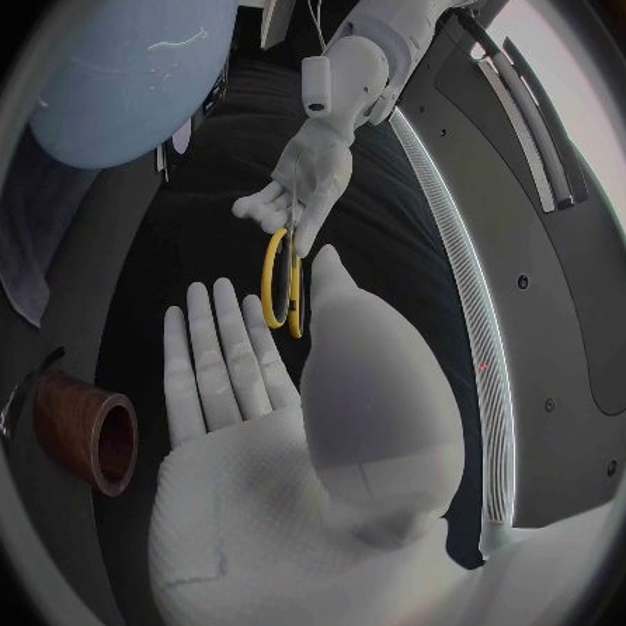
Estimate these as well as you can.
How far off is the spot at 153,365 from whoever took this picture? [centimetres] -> 43.5 centimetres, roughly.
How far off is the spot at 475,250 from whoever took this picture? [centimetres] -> 108.1 centimetres, roughly.
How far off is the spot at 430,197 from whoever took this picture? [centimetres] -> 146.8 centimetres, roughly.
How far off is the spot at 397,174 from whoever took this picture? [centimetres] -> 142.1 centimetres, roughly.
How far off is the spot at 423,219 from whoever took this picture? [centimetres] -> 135.1 centimetres, roughly.
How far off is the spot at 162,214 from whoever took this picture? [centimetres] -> 56.2 centimetres, roughly.
